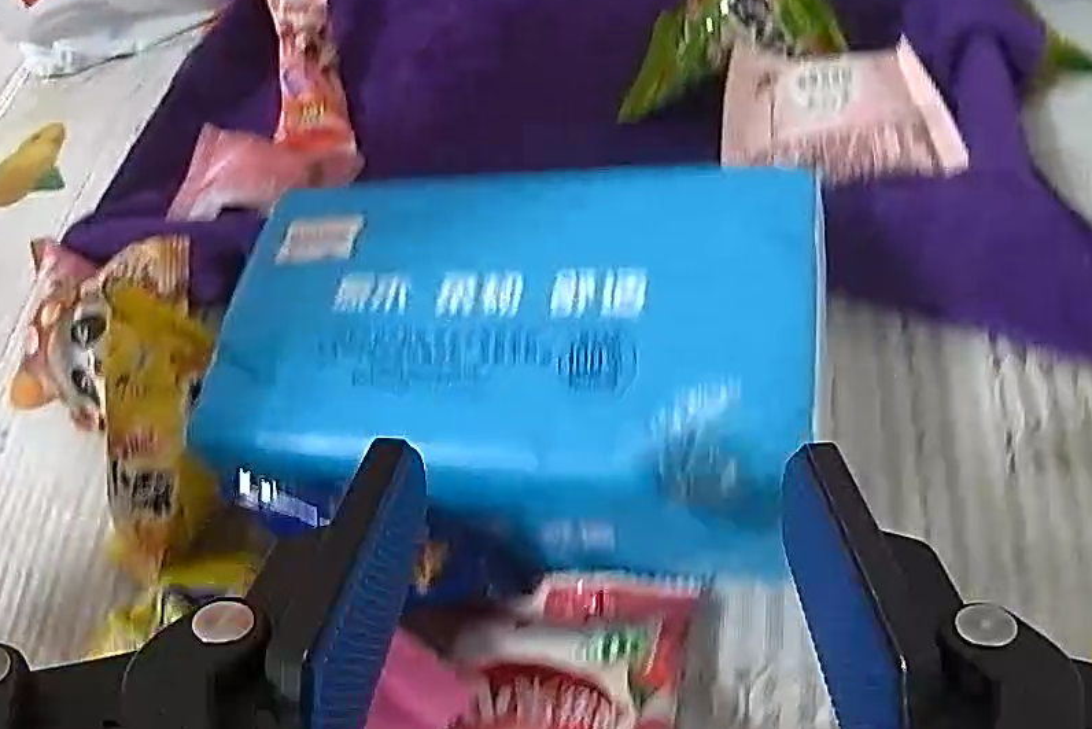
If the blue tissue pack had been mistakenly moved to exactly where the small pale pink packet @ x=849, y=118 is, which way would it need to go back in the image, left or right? Left.
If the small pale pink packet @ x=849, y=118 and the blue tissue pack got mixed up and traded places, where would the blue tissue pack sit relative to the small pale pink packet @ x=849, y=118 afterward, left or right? Right.
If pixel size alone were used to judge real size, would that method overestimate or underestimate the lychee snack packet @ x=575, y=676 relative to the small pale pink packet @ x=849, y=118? Overestimate.
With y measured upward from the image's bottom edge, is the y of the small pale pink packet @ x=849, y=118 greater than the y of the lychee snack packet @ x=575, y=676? Yes.
